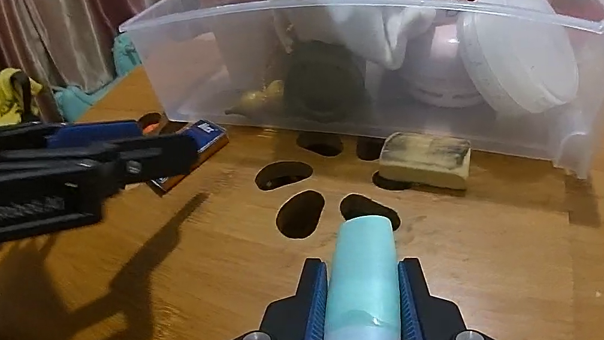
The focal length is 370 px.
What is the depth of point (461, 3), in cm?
12.1
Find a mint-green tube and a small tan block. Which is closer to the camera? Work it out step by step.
Mint-green tube: pixel (364, 297), depth ≈ 10.1 cm
Small tan block: pixel (426, 154), depth ≈ 16.0 cm
Depths: 10.1 < 16.0
Answer: mint-green tube
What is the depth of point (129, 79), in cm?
29.1
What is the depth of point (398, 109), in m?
0.167
